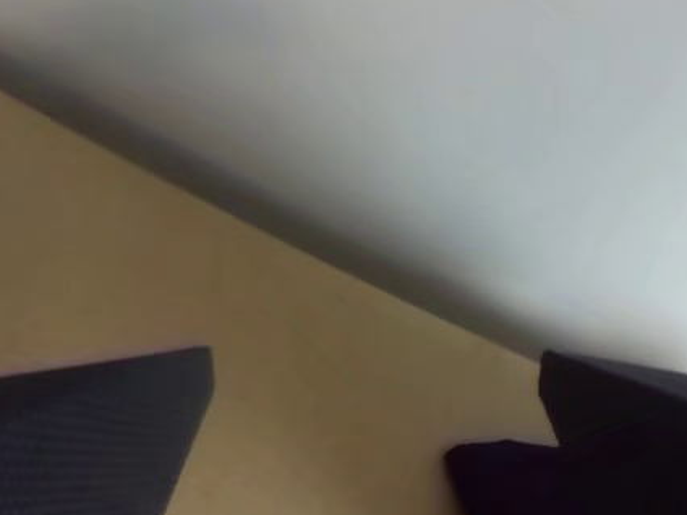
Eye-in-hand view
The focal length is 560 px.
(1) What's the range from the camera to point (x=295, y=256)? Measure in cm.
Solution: around 50.5 cm
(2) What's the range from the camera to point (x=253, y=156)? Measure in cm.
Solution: around 58.7 cm
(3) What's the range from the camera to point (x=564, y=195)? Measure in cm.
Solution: around 56.2 cm
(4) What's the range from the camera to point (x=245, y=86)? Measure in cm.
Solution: around 51.9 cm
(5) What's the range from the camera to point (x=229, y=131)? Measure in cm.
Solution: around 56.5 cm
